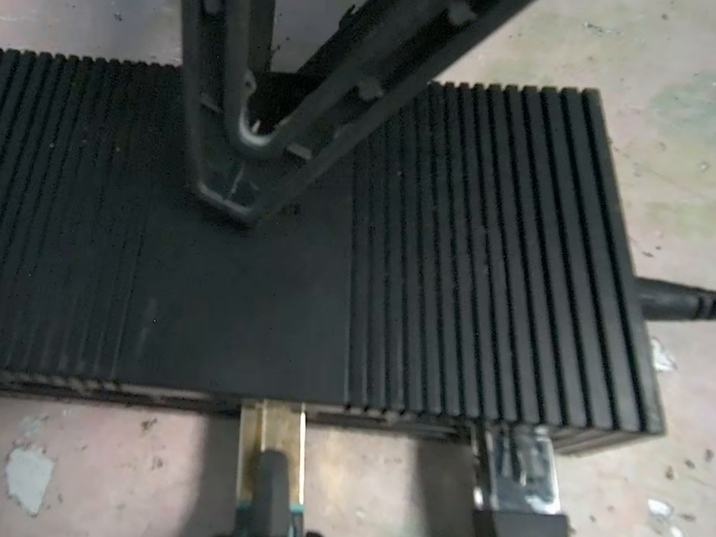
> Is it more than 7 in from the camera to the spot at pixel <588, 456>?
no
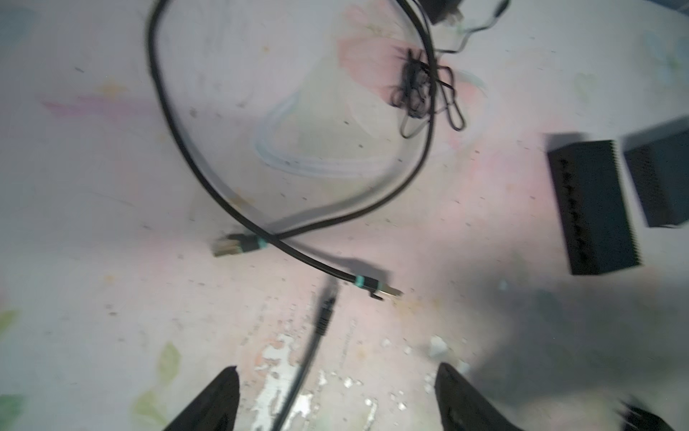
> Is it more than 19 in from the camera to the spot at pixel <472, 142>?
no
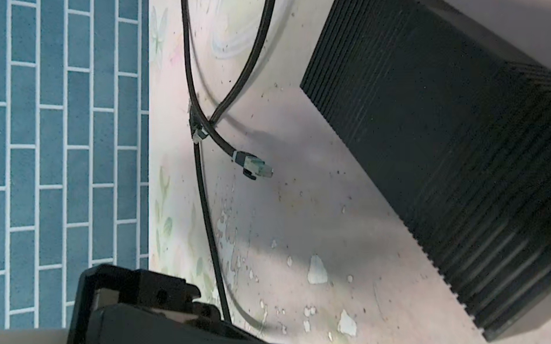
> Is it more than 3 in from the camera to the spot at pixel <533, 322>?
yes
